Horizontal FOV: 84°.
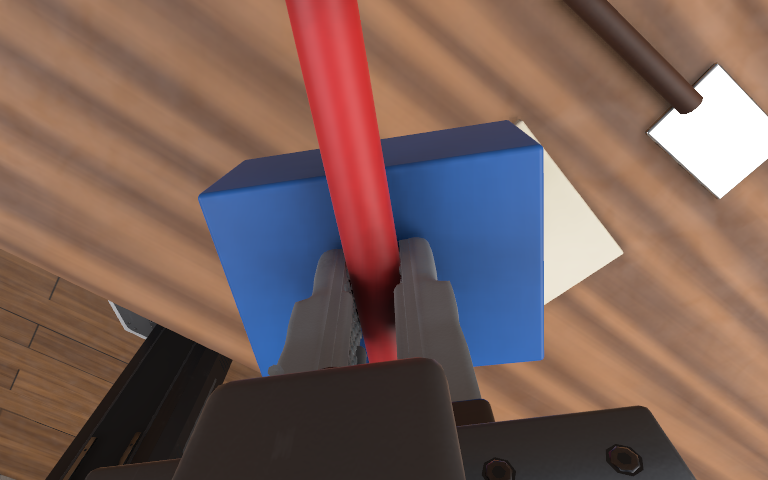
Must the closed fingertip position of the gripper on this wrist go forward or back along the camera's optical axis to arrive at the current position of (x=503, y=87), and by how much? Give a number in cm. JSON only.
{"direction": "forward", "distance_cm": 13.9}

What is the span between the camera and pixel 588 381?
0.43m

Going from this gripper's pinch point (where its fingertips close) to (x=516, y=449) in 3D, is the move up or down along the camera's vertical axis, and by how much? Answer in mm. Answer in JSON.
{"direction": "down", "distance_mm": 19}

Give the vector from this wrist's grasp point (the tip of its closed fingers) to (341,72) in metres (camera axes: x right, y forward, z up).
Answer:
(-0.009, -0.051, 0.055)

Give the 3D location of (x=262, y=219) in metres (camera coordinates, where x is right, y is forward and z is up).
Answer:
(-0.043, 0.152, 0.007)

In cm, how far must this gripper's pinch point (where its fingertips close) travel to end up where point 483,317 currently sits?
4.5

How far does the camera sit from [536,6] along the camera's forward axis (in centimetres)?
27.4

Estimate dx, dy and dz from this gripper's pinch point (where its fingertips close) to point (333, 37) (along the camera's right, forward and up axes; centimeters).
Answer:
(-1.1, -5.4, 6.3)

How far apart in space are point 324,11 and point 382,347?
0.10 m

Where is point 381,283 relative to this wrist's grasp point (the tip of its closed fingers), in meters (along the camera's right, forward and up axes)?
(0.001, -0.022, -0.001)

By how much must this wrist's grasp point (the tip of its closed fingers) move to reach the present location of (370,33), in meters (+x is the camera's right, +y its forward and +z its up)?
(-0.007, 0.123, 0.150)

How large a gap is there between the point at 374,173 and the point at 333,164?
12mm

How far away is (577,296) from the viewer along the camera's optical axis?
0.38 metres

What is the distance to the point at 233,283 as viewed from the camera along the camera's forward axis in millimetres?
164

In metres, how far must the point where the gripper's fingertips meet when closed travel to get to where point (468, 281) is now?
0.03

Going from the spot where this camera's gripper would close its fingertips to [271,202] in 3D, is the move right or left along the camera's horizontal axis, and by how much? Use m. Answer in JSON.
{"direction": "left", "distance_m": 0.038}

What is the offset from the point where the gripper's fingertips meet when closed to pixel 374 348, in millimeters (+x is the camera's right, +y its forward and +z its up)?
(-2, -10, -25)

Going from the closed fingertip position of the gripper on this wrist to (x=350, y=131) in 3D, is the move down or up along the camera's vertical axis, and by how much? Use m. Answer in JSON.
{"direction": "up", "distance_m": 0.042}

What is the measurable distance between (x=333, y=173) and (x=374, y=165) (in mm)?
12

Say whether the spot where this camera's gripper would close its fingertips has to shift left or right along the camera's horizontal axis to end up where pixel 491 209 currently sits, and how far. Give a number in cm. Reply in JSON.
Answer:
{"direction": "right", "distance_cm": 3.9}
